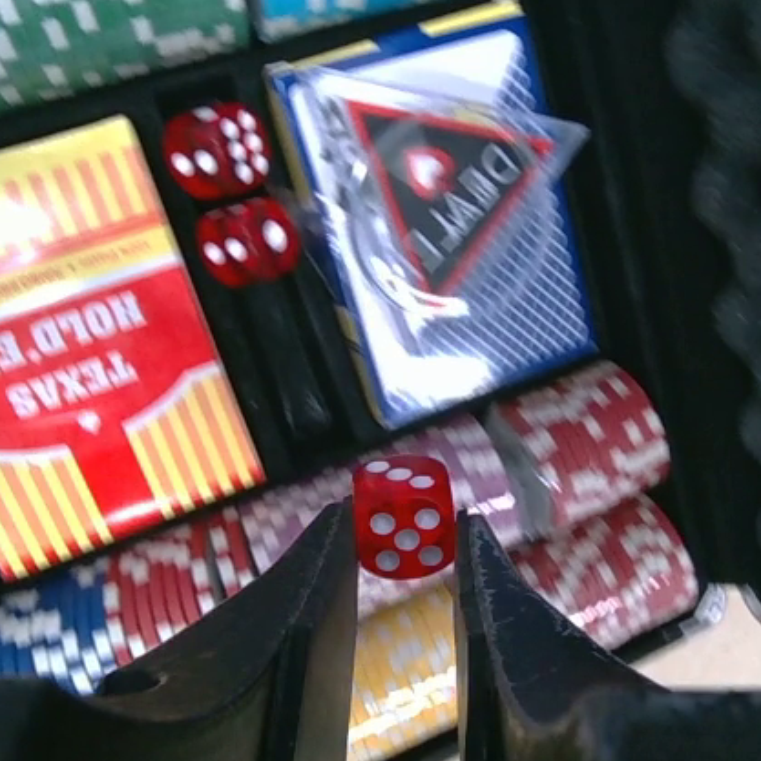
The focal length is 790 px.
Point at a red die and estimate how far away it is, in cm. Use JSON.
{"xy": [400, 491], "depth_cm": 14.1}
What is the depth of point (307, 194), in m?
0.19
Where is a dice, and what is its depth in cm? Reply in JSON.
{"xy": [212, 139], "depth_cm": 17.8}
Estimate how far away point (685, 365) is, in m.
0.22
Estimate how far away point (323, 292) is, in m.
0.20
